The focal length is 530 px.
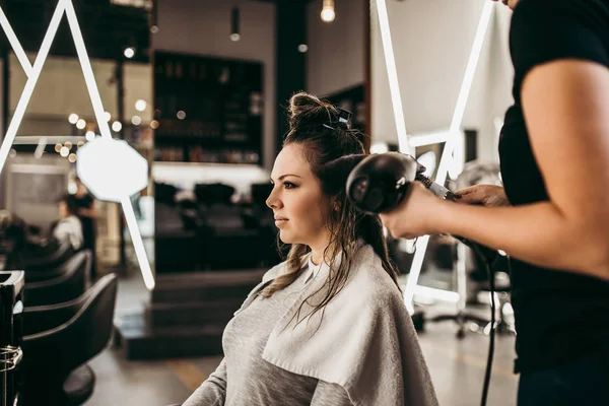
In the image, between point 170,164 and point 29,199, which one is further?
point 29,199

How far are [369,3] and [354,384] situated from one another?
9.64ft

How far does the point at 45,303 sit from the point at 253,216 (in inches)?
128

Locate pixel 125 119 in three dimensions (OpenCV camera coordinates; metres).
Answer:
(-3.78, -1.77, 11.11)

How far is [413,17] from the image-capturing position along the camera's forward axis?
9.46ft

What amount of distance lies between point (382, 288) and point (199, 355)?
3580 millimetres

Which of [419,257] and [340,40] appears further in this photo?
[340,40]

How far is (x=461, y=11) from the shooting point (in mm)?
2199

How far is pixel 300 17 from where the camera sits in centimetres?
800

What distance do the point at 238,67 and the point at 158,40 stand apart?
1.20 metres

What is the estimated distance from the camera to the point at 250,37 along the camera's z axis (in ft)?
25.4

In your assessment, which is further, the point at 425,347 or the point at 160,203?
the point at 160,203

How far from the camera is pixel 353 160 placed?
92 cm

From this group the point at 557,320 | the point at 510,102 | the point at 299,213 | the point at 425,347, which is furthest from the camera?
the point at 425,347

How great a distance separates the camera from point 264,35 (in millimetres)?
7852

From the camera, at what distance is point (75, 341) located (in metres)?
2.28

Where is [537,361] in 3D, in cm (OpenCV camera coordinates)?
(34, 23, 77)

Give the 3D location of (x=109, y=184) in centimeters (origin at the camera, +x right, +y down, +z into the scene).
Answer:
(-273, -26, 736)

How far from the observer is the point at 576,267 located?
2.15ft

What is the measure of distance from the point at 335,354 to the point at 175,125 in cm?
683

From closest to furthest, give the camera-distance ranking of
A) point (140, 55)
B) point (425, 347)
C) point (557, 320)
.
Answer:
point (557, 320)
point (425, 347)
point (140, 55)

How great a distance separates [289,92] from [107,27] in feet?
9.82

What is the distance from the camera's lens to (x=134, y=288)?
748 centimetres
